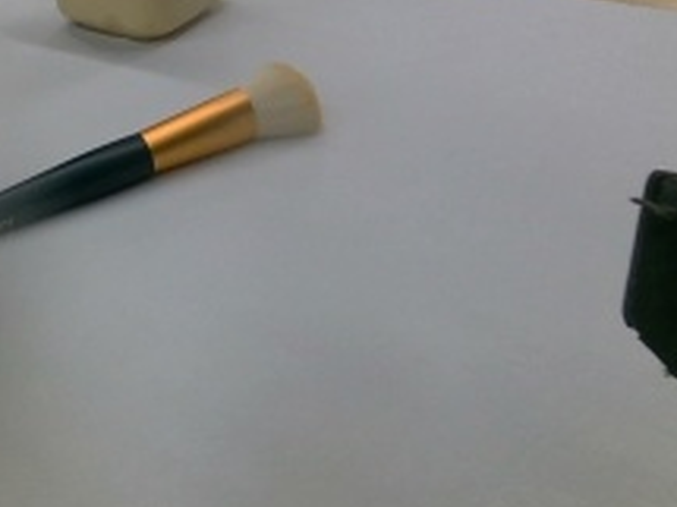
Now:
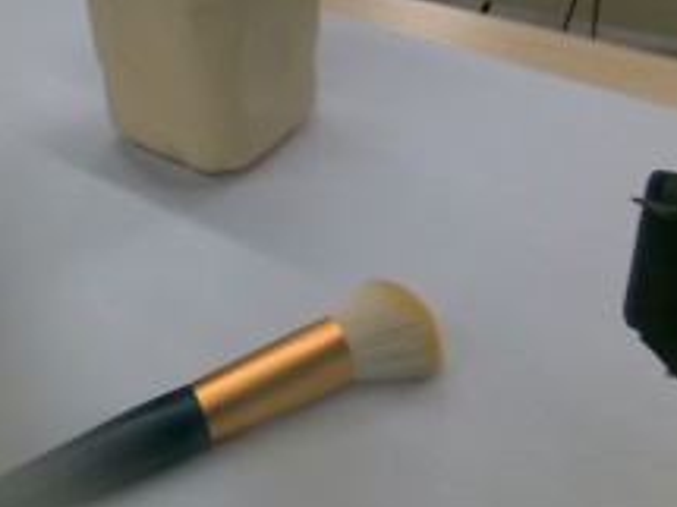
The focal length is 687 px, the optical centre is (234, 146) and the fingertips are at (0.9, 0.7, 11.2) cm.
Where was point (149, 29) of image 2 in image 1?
out of view
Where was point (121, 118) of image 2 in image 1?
[68, 1]
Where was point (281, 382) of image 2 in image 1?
[204, 130]
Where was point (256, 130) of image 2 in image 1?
[179, 1]
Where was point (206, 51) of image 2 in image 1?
out of view
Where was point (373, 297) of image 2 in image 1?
[269, 73]
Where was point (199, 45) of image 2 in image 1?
out of view
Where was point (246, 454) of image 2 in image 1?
[180, 183]
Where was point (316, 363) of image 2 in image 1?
[229, 118]
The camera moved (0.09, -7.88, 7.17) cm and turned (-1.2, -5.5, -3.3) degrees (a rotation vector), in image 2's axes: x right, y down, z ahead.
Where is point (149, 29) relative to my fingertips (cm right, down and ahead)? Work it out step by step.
Same point in image 1: out of view, so can't triangulate
Estimated depth ≈ 26.6 cm
Right of the camera = (x - centre x) · depth / focal length = (149 - 234) · 26.6 / 687 = -3.3 cm
Down from the camera = (y - centre y) · depth / focal length = (29 - 146) · 26.6 / 687 = -4.5 cm
Offset = (right, down, depth) - fingertips = (-3.3, -4.5, 26.6) - (0.9, 0.7, 11.2) = (-4.2, -5.2, 15.4) cm
Is that point where the fingertips would close? no
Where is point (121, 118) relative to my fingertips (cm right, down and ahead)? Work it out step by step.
Same point in image 1: (68, 1)
Lens distortion: small
With the camera's turn undone = (68, 1) rotated by (1.2, 5.5, 3.3) degrees = (145, -19)
Shift in y = -19 - 118 = -137 px
Pixels from centre = -19 - 146 = -165 px
Depth = (focal length · move down - pixels from centre · move ahead) / shift = (687 · (-7.88) - (-165) · 7.17) / (-137) = (-5413.56 - (-1183.05)) / (-137) = -4230.51 / (-137) = 30.9 cm
Right of the camera = (x - centre x) · depth / focal length = (121 - 234) · 30.9 / 687 = -5.1 cm
Down from the camera = (y - centre y) · depth / focal length = (118 - 146) · 30.9 / 687 = -1.3 cm
Offset = (right, down, depth) - fingertips = (-5.1, -1.3, 30.9) - (0.9, 0.7, 11.2) = (-6.0, -2.0, 19.7) cm
Is that point where the fingertips would close? no
